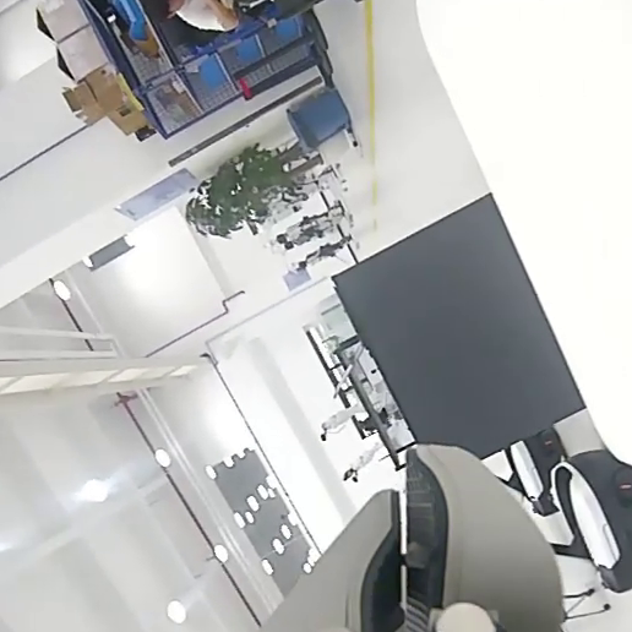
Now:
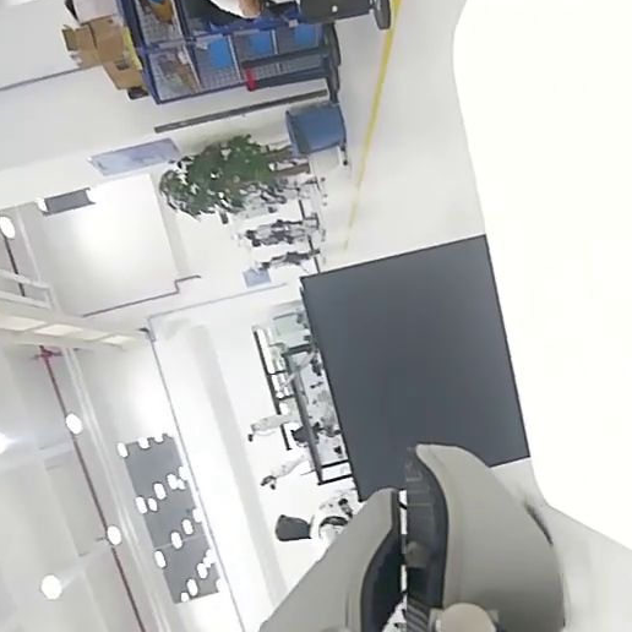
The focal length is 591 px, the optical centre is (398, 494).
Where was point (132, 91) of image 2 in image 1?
[140, 132]
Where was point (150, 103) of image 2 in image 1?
[158, 139]
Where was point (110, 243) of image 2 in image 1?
[156, 281]
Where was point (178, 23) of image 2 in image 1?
[165, 55]
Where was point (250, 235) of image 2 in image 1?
[281, 239]
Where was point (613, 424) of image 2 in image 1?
out of view
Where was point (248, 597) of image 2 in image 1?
hidden
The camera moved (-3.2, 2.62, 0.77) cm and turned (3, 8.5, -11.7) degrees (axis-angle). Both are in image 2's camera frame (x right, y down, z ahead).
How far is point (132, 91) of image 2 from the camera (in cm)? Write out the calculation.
In image 1: (140, 132)
Lens distortion: too large to triangulate
Depth: about 411.6 cm
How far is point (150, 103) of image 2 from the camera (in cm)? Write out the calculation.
In image 1: (158, 139)
Lens distortion: too large to triangulate
Depth: about 420.3 cm
